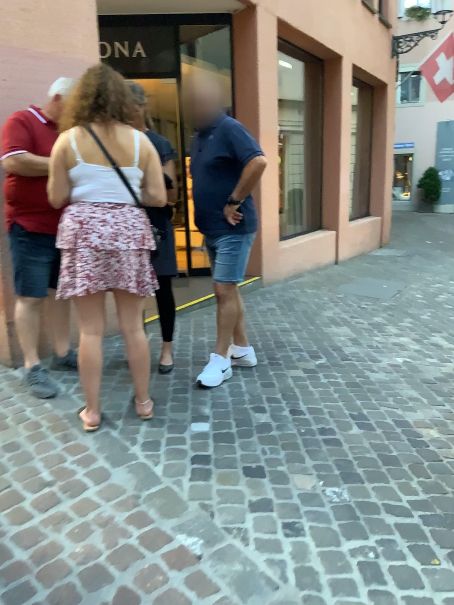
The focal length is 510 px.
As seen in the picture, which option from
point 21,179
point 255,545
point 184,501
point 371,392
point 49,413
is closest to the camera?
point 255,545

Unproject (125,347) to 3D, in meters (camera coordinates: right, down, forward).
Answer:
(-0.46, 0.24, 2.31)

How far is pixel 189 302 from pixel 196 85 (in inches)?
93.1

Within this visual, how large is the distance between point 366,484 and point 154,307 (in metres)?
1.63

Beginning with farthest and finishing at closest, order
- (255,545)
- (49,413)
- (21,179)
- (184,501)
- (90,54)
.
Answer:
(90,54)
(21,179)
(49,413)
(184,501)
(255,545)

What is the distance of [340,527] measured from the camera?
66.7 inches

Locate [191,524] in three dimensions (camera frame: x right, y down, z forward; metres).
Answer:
(-0.12, 0.77, 1.69)

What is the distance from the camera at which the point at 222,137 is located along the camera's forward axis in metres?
2.78

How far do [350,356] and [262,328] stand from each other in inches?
32.7

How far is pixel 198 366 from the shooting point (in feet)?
10.5

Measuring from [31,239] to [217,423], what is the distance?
4.54 feet

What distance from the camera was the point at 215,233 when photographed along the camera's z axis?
2861mm

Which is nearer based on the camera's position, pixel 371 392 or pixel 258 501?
pixel 258 501

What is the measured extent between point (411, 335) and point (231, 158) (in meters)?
2.26

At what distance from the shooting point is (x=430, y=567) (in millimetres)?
1542

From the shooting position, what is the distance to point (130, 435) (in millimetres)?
2285

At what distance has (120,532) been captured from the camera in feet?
5.45

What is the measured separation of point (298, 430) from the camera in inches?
93.9

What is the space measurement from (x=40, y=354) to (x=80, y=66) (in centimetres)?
187

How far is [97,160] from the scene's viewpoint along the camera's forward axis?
2143 mm

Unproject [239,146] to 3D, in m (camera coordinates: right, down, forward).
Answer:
(0.07, -0.81, 2.75)

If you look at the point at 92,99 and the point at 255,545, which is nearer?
the point at 255,545
